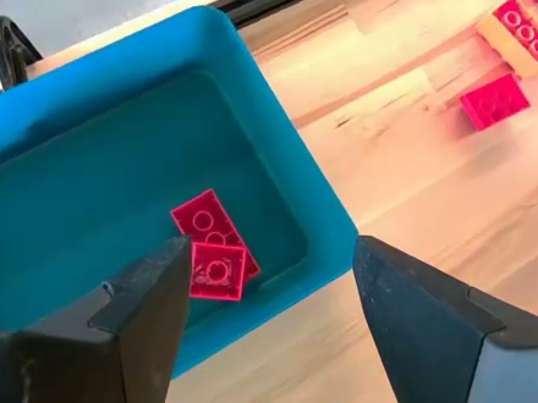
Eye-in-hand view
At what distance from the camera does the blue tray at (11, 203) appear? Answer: 27.6 cm
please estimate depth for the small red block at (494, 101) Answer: 30.6 cm
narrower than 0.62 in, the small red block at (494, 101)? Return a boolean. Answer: false
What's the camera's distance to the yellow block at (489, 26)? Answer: 32.7 cm
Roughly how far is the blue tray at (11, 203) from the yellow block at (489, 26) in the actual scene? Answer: 39.9 cm
